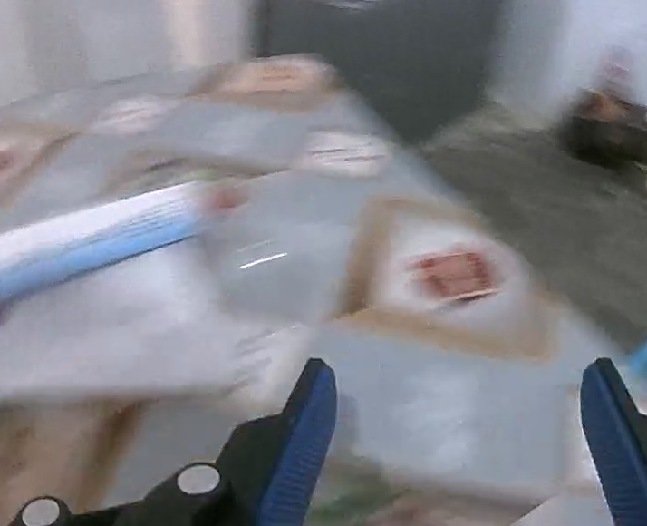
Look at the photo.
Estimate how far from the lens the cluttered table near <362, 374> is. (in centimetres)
approximately 29.7 centimeters
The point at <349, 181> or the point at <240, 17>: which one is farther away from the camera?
the point at <240, 17>
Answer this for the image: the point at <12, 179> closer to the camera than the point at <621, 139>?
yep
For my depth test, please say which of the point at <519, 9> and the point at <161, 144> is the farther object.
the point at <519, 9>
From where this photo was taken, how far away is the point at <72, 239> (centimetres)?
approximately 28.7 centimeters
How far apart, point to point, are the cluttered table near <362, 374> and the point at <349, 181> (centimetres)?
approximately 17.5 centimeters
